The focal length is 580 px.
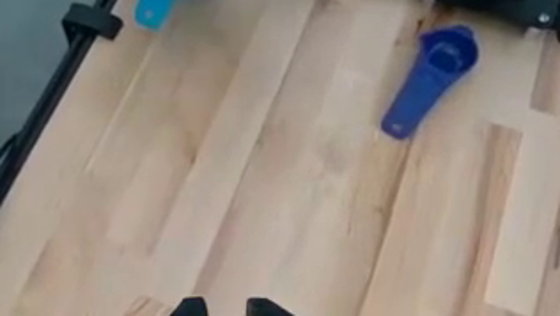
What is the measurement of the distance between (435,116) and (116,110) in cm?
30.8

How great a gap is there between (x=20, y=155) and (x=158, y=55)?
171 mm

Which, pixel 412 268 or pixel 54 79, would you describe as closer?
pixel 412 268

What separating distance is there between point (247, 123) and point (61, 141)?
179mm

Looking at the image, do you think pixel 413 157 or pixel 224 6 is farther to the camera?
pixel 224 6

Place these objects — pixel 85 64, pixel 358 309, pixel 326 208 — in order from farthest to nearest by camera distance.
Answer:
pixel 85 64, pixel 326 208, pixel 358 309

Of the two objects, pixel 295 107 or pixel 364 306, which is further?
pixel 295 107

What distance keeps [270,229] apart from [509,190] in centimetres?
22.3

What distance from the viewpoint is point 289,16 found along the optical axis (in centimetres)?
62.9

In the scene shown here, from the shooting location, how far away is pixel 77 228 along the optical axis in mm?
492

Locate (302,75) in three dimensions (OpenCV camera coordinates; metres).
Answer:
(0.019, -0.080, 0.597)

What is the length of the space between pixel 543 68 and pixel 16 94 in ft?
3.806

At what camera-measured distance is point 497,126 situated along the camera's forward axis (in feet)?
1.957

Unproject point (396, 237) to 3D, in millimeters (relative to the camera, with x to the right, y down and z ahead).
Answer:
(100, 71, 530)

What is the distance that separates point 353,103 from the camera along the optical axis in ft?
1.932

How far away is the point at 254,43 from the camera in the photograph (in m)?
0.607

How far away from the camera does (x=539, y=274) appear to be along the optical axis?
53.3cm

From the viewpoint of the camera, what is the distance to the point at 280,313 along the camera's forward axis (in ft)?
0.322

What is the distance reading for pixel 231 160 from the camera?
544 millimetres

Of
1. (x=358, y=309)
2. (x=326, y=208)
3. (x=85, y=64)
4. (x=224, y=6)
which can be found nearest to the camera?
(x=358, y=309)

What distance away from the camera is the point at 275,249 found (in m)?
0.510

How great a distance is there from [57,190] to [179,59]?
0.183m

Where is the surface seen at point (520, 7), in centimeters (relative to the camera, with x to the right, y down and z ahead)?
(23.2, -14.5, 63.7)
